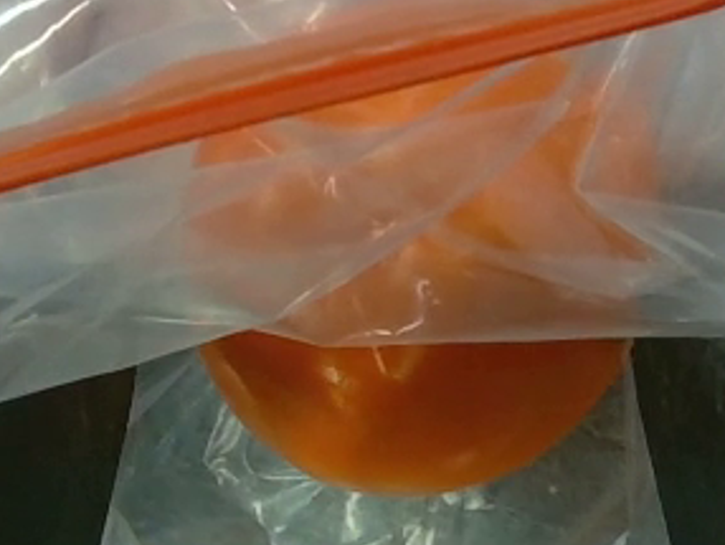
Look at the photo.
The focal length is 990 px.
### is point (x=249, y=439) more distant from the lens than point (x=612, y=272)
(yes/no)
yes

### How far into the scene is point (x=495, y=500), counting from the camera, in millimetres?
187

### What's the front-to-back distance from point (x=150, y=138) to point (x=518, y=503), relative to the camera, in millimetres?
58

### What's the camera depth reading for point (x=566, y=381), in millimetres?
142

